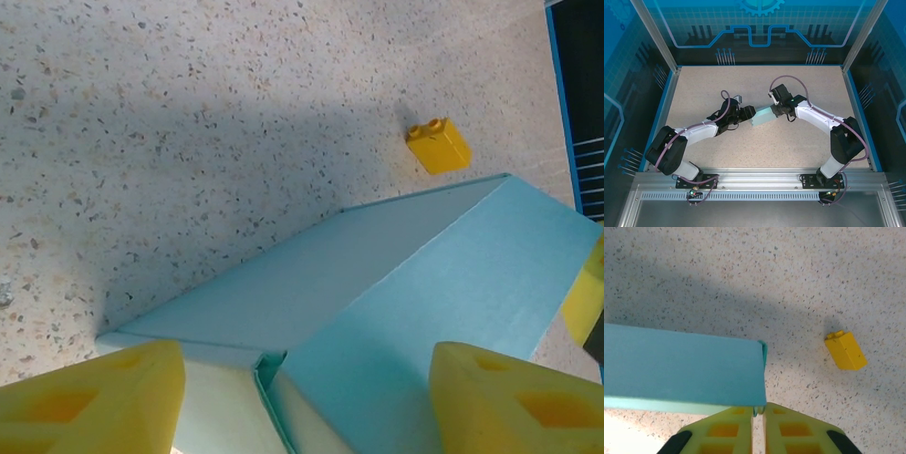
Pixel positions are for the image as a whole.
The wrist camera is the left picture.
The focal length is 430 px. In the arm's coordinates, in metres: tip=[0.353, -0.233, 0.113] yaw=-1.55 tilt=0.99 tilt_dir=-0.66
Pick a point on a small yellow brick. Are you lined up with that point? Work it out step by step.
Small yellow brick: pixel (439, 146)
Where the gripper would land if lowered vertically: (305, 363)
Offset right in the image ≈ 0.205 m
Offset up in the image ≈ 0.127 m
Image right, in the arm's axes = (cos(yaw), sin(yaw)) = (cos(-1.55), sin(-1.55)) = (0.021, -1.000)
Image up, in the arm's axes = (-sin(yaw), cos(yaw)) = (1.000, 0.021)
Move = offset right × image right + offset up × image up = 0.205 × (0.021, -1.000) + 0.127 × (1.000, 0.021) = (0.131, -0.202) m
Goal = tip + move = (0.353, -0.233) + (0.131, -0.202) = (0.484, -0.435) m
Distance to move = √(0.131² + (-0.202)²) = 0.241 m
Lined up (within 0.02 m)? 0.241 ≥ 0.02, so no
